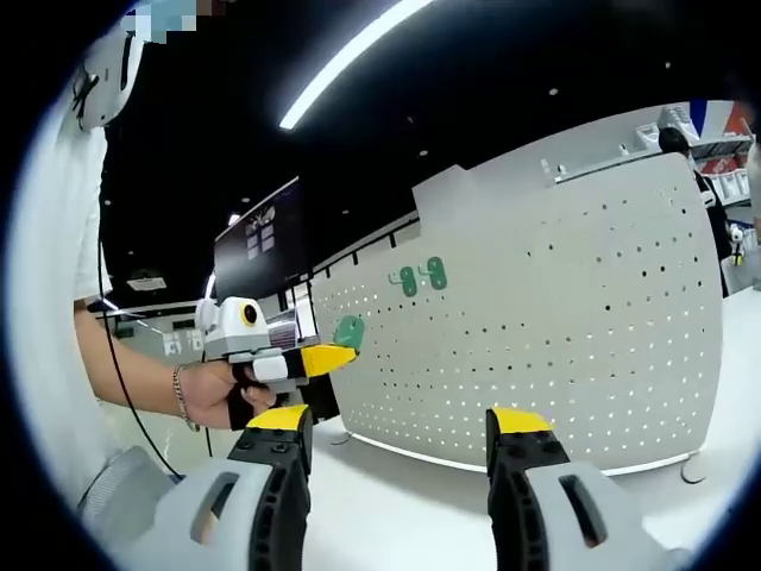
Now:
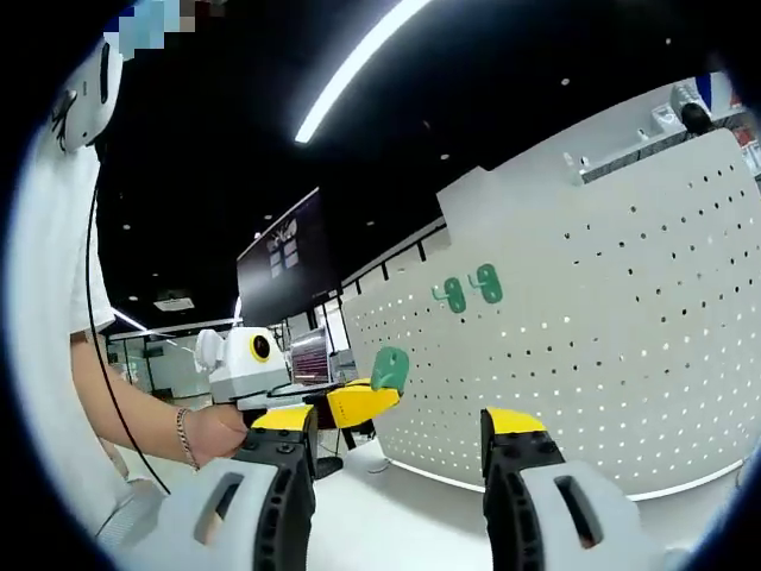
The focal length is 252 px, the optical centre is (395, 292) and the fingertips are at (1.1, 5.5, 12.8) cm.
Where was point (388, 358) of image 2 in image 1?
[349, 325]
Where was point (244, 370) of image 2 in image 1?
[236, 331]
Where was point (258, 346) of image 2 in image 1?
[248, 313]
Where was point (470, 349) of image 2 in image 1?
[424, 331]
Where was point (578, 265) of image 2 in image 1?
[530, 258]
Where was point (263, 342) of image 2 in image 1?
[252, 310]
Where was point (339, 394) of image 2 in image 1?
[311, 350]
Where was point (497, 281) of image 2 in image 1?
[443, 271]
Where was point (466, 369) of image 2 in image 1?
[423, 350]
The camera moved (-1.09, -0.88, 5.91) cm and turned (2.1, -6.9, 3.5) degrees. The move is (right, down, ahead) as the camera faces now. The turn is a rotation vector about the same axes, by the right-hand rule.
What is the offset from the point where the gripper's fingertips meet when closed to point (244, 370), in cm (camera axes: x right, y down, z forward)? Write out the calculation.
Same point in image 1: (236, 331)
Lens distortion: too large to triangulate
Depth ~ 18.1 cm
Right of the camera ~ -13.0 cm
Down from the camera ~ 6.7 cm
From the fingertips = (right, down, depth) - fingertips = (-13.0, 6.7, 18.1) - (1.1, 5.5, 12.8) = (-14.1, 1.2, 5.3) cm
Between the fingers? no
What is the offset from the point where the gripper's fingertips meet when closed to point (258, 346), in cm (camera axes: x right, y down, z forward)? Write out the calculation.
Same point in image 1: (248, 313)
Lens distortion: too large to triangulate
Depth ~ 20.5 cm
Right of the camera ~ -12.7 cm
Down from the camera ~ 5.0 cm
From the fingertips = (right, down, depth) - fingertips = (-12.7, 5.0, 20.5) - (1.1, 5.5, 12.8) = (-13.8, -0.5, 7.7) cm
Between the fingers? no
